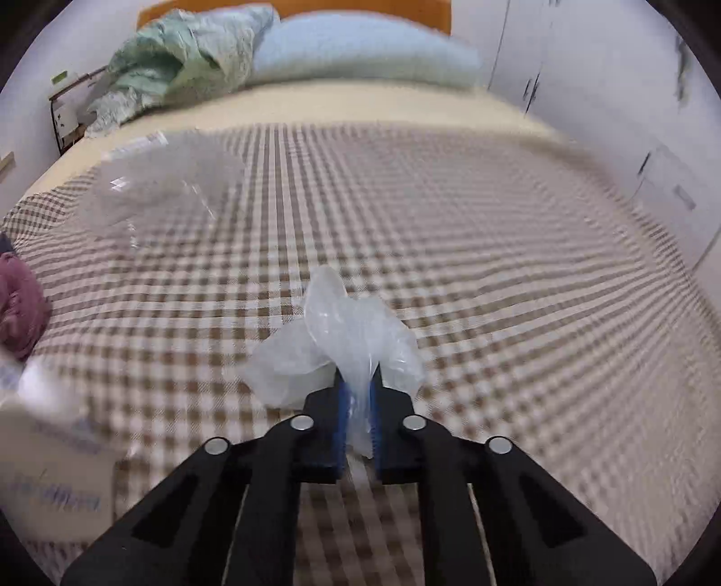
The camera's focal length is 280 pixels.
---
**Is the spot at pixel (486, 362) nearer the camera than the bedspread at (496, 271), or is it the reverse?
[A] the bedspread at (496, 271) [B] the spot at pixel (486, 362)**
B

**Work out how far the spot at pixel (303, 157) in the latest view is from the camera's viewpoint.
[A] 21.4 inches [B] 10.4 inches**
B

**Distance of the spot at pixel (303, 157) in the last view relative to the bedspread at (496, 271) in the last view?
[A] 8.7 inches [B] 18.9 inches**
A

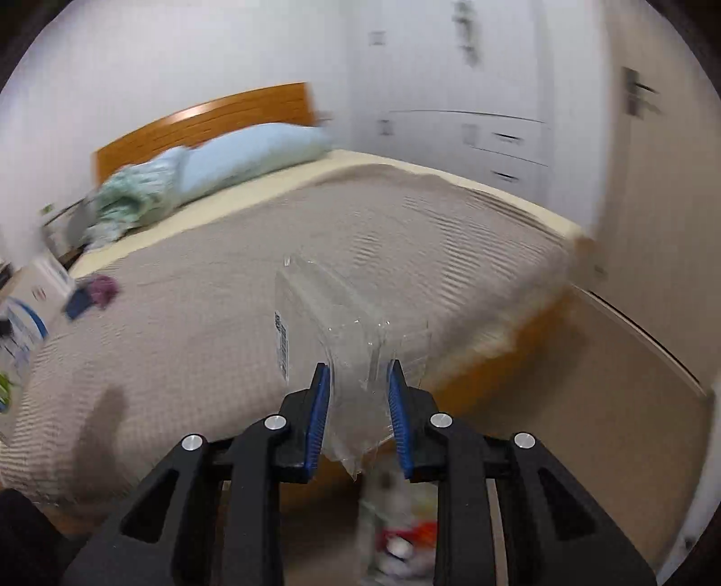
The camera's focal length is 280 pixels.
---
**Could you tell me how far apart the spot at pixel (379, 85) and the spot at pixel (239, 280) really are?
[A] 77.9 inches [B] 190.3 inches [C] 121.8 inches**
A

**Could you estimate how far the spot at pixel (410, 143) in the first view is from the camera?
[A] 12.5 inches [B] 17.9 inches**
A

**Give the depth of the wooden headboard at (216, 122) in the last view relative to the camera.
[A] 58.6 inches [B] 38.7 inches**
A

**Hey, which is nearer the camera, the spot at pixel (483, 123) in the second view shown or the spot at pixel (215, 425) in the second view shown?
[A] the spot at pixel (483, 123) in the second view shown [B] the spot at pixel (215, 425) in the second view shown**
B

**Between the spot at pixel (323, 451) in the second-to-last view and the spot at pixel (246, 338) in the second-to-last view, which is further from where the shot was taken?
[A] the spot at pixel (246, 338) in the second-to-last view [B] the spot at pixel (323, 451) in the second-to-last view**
A

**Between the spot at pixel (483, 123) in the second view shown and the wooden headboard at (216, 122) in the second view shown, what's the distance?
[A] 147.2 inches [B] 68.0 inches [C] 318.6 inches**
B

